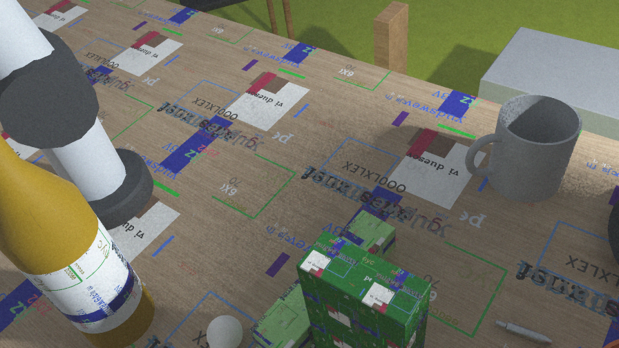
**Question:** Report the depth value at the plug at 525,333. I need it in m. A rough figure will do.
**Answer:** 0.49

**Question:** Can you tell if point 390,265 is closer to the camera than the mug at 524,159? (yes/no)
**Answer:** yes

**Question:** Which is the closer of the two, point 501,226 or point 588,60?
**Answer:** point 501,226

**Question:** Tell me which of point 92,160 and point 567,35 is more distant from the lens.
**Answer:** point 567,35

